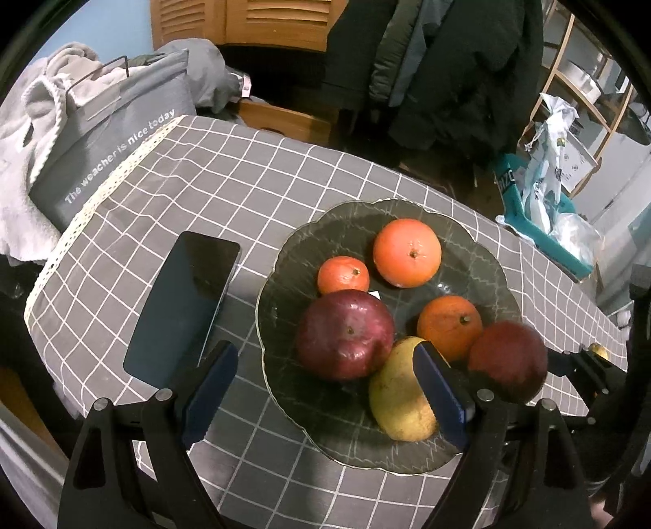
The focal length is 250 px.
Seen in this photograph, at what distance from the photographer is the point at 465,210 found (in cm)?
29.6

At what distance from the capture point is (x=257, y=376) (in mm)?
192

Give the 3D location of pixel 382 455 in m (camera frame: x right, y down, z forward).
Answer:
(0.050, 0.153, 0.166)

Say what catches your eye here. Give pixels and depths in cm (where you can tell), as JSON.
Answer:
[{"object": "small tangerine", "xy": [343, 275], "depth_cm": 20.4}, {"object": "dark phone", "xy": [183, 305], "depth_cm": 20.1}, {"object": "grey bag", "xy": [110, 151]}, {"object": "yellow-green pear", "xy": [397, 395], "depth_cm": 14.7}, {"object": "dark glass plate", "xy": [480, 252]}, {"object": "red apple", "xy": [345, 335], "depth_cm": 16.1}]

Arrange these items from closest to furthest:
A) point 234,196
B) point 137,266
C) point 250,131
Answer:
point 137,266 < point 234,196 < point 250,131

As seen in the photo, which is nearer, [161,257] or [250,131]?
[161,257]

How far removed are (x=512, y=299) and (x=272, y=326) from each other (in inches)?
9.03

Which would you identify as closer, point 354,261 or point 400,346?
point 400,346

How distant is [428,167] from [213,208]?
0.731 meters

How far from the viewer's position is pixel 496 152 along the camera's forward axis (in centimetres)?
42.6

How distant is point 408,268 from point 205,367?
179mm

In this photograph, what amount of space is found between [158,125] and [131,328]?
1.052ft

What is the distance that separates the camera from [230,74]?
1.571ft

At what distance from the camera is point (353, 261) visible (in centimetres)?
21.2

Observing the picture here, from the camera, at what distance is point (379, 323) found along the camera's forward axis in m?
0.170

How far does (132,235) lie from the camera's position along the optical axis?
8.71 inches

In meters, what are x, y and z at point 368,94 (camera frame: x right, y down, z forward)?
(0.095, -0.386, 0.426)

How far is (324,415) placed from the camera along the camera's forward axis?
18.1 cm
